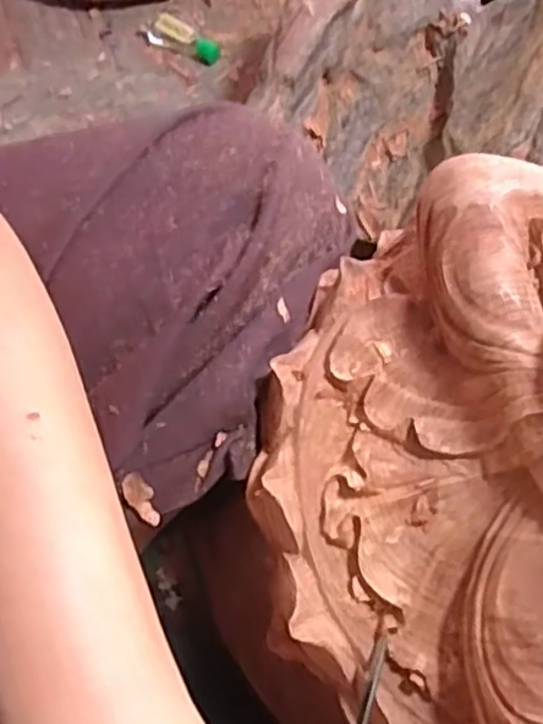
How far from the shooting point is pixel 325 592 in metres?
0.248

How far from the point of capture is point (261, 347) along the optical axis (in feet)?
0.921

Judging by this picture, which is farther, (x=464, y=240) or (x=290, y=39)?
(x=290, y=39)

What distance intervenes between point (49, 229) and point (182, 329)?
0.220 ft

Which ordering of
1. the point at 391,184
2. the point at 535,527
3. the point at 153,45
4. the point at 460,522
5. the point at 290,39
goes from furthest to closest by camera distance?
1. the point at 153,45
2. the point at 391,184
3. the point at 290,39
4. the point at 460,522
5. the point at 535,527

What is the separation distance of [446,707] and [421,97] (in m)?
0.329

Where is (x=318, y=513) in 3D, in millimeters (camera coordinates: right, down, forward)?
(16, 52, 256)

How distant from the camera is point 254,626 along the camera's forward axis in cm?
31.4

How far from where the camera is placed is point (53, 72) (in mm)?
513

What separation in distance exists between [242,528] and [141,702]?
0.414ft

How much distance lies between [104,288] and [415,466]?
0.127 metres

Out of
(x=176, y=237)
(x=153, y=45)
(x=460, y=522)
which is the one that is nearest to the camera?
(x=460, y=522)

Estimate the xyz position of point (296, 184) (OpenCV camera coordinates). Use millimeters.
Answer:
(10, -69, 290)

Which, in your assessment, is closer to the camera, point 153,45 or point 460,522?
point 460,522

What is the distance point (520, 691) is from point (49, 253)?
21.3 cm

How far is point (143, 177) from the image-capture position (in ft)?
0.942

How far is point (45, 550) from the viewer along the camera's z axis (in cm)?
21.4

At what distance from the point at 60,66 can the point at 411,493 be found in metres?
0.404

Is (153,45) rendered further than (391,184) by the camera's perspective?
Yes

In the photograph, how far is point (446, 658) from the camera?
0.236 m

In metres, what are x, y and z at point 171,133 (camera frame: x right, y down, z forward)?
(-0.038, -0.089, 0.294)

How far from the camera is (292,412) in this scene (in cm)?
27.0

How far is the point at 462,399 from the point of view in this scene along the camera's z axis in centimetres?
25.3
